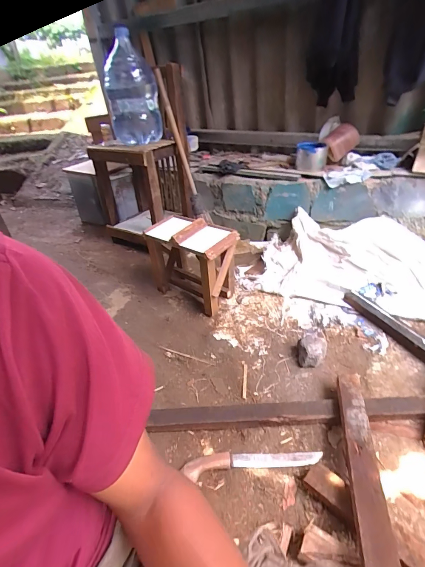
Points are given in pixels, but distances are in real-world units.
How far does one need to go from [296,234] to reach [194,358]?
2.533 feet

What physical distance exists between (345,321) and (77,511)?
109.7 centimetres

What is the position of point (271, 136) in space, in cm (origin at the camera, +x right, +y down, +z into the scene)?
(34.8, -86.1, 186.0)

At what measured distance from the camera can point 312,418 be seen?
871mm

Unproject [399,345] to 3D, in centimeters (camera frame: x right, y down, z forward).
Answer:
(64.0, 21.3, 108.7)

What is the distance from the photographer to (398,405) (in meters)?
0.875

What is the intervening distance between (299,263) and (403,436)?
758 millimetres

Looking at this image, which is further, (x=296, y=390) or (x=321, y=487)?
(x=296, y=390)

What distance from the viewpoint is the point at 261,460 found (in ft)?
2.708

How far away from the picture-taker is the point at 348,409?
844 millimetres

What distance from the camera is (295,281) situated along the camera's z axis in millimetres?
1358

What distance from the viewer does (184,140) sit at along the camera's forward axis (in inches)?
70.18

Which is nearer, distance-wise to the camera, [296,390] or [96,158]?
[296,390]

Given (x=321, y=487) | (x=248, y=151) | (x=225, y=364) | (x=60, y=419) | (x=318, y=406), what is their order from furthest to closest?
(x=248, y=151), (x=225, y=364), (x=318, y=406), (x=321, y=487), (x=60, y=419)

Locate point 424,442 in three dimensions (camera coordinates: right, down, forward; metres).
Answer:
(0.547, 0.411, 0.820)

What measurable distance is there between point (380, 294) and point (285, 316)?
0.385 m

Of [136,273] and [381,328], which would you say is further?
[136,273]

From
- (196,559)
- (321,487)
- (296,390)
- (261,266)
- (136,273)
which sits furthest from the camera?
(136,273)

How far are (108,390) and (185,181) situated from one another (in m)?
1.556

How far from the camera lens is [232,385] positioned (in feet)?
3.431

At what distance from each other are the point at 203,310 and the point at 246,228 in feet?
2.007

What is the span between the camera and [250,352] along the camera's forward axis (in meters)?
1.128

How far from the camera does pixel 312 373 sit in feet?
3.380
